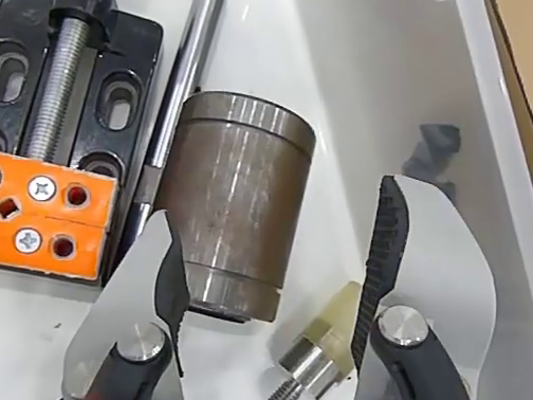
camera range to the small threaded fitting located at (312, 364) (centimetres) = 19.4
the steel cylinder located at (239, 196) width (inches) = 1.9
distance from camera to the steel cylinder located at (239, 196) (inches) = 6.6
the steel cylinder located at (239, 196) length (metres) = 0.071
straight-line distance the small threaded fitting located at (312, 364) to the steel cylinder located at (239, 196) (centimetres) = 7.2
